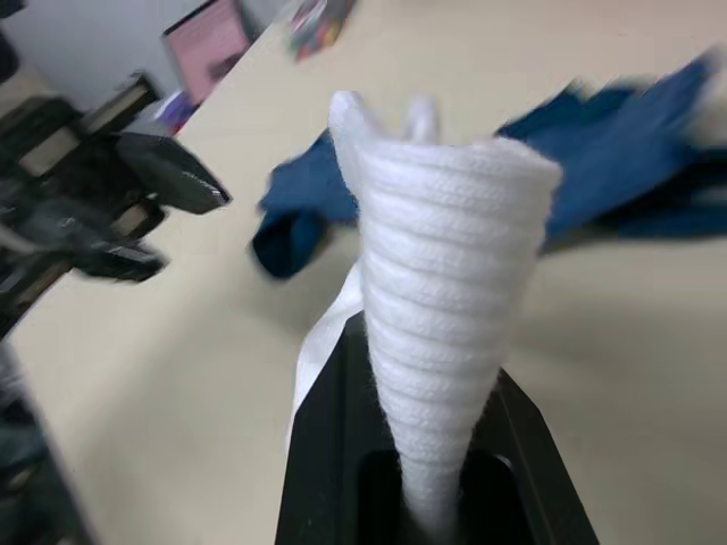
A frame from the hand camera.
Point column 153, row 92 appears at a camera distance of 7.4 inches.
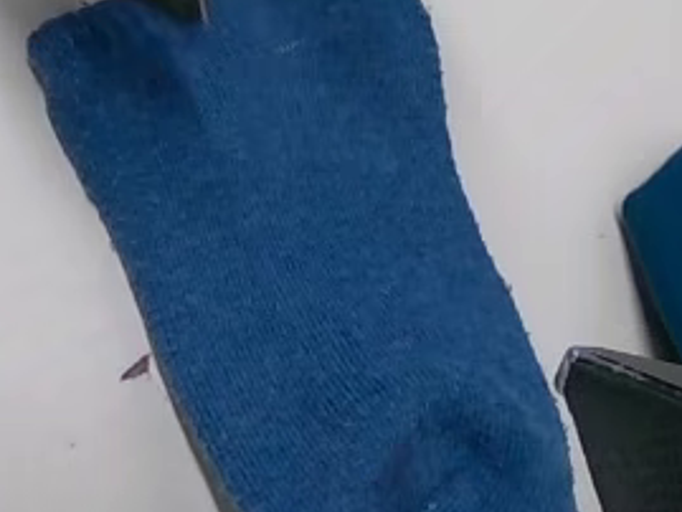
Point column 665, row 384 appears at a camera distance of 3.6 inches.
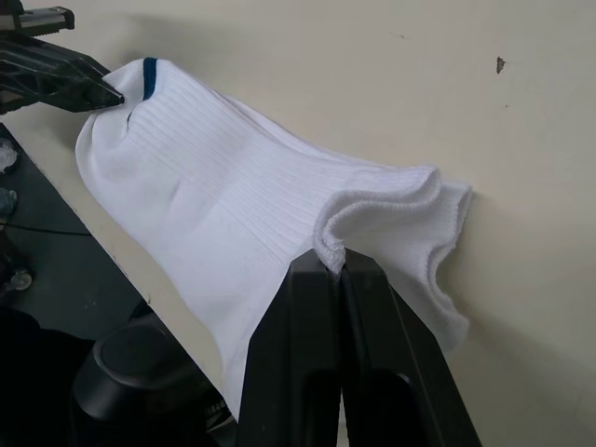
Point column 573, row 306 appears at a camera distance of 4.0 inches.
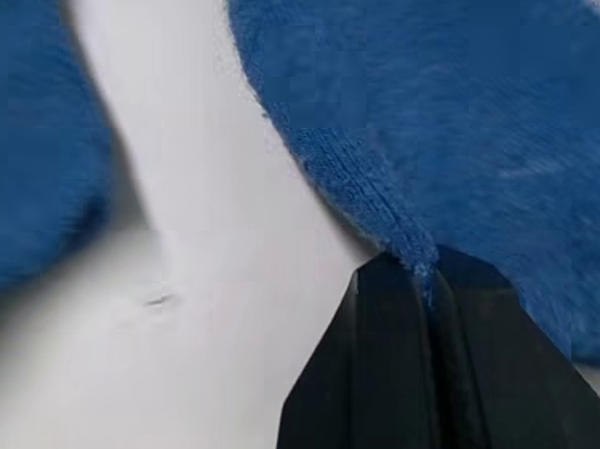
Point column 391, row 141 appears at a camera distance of 4.5 inches.
